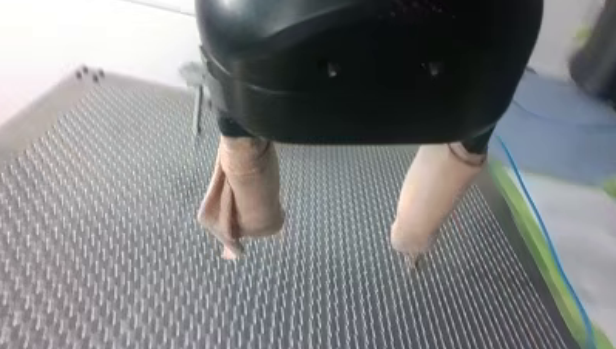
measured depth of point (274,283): 536 millimetres
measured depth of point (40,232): 525 millimetres
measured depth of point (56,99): 788 millimetres
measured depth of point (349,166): 826 millimetres
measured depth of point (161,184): 651 millimetres
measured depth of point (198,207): 623 millimetres
